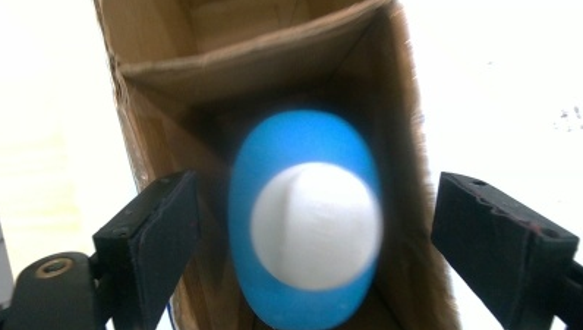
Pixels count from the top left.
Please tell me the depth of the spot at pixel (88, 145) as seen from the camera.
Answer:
Approx. 272 millimeters
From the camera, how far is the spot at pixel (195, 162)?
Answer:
Approx. 168 millimeters
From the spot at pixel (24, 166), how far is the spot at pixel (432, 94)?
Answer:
Approx. 372 millimeters
